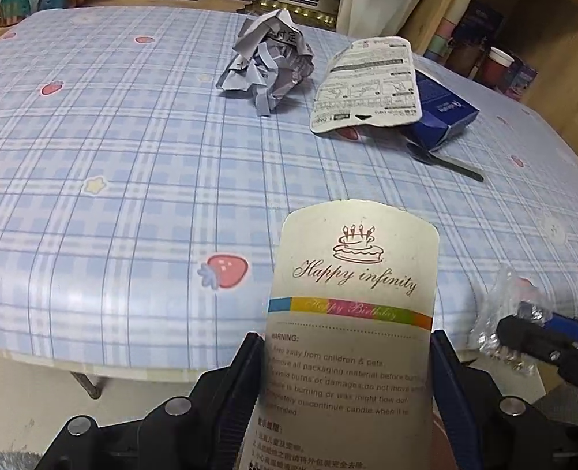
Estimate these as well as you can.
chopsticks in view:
0
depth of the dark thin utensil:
36.4 centimeters
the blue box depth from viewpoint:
36.1 centimeters
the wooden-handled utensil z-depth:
No wooden-handled utensil visible
